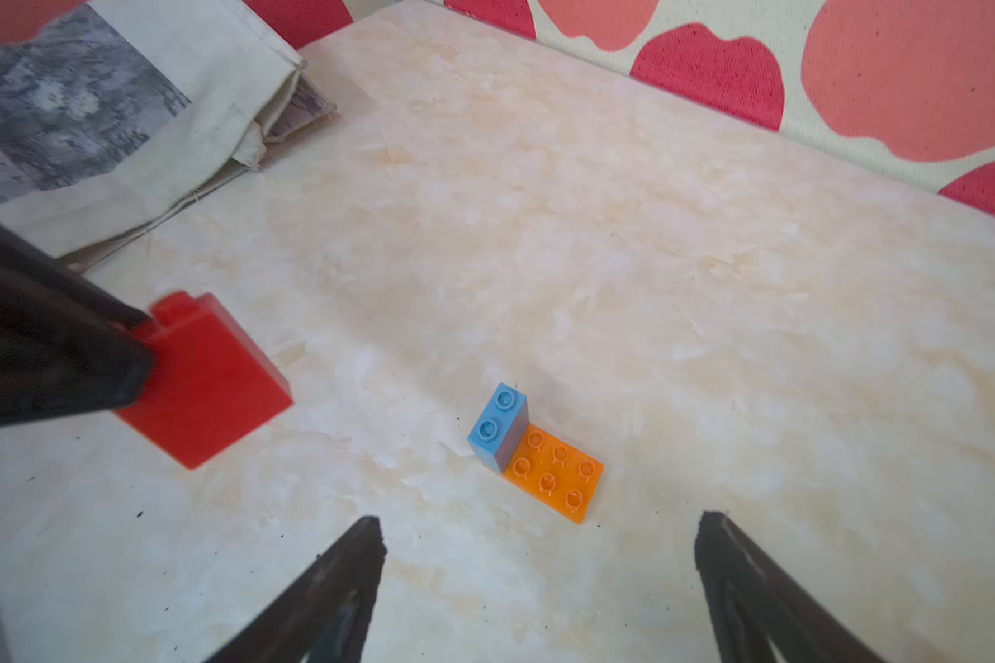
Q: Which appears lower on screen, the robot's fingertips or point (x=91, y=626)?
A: In the image, point (x=91, y=626) appears lower than the robot's fingertips.
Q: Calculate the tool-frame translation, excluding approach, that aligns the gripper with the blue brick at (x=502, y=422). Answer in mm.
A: It's 18 mm to the left and 37 mm down in the gripper's frame.
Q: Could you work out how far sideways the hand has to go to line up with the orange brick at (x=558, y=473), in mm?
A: Something like 11 mm to the right.
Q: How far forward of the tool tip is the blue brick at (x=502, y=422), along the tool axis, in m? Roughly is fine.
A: Roughly 0.08 m.
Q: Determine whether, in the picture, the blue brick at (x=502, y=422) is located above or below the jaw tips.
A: In the picture, the blue brick at (x=502, y=422) is above the jaw tips.
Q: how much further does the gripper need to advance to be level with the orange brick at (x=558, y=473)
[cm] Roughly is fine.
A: About 9 cm, forward only.
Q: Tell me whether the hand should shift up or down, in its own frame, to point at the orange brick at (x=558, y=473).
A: Shift down.
